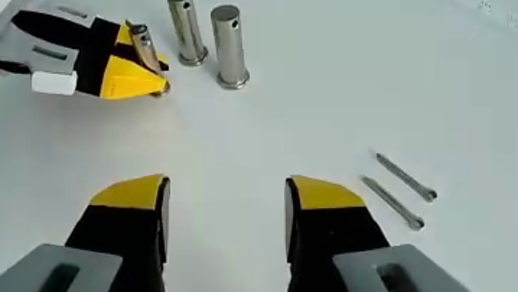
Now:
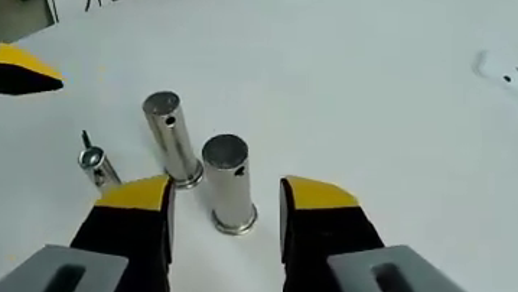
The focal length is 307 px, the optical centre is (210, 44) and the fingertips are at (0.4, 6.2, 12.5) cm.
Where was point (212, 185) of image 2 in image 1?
[216, 50]
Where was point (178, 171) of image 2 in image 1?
[190, 53]
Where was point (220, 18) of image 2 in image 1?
out of view
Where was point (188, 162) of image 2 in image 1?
[197, 47]
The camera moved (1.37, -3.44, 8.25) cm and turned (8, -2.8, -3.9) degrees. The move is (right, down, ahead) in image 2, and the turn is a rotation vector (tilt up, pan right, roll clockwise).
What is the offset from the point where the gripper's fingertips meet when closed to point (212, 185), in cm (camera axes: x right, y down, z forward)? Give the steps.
In image 1: (216, 50)
Lens distortion: too large to triangulate
Estimated depth ≈ 12.3 cm
Right of the camera ≈ 0.1 cm
Down from the camera ≈ 6.1 cm
From the fingertips = (right, down, depth) - fingertips = (0.1, 6.1, 12.3) - (0.4, 6.2, 12.5) = (-0.3, -0.1, -0.2) cm
Would the fingertips close on that exact spot? yes
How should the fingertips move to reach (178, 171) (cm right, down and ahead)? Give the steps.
In image 1: (190, 53)
Lens distortion: too large to triangulate
Estimated depth ≈ 16.8 cm
Right of the camera ≈ -1.9 cm
Down from the camera ≈ 7.4 cm
From the fingertips = (right, down, depth) - fingertips = (-1.9, 7.4, 16.8) - (0.4, 6.2, 12.5) = (-2.3, 1.2, 4.3) cm
Would the fingertips close on that exact spot? no
